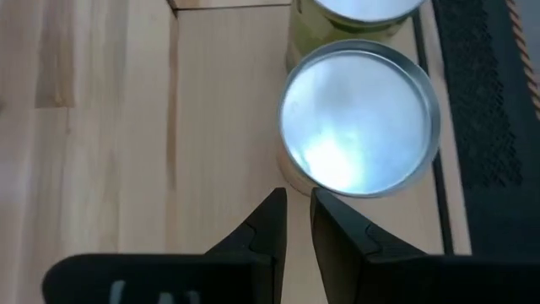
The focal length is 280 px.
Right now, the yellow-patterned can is 8.6 centimeters from the gripper tips.
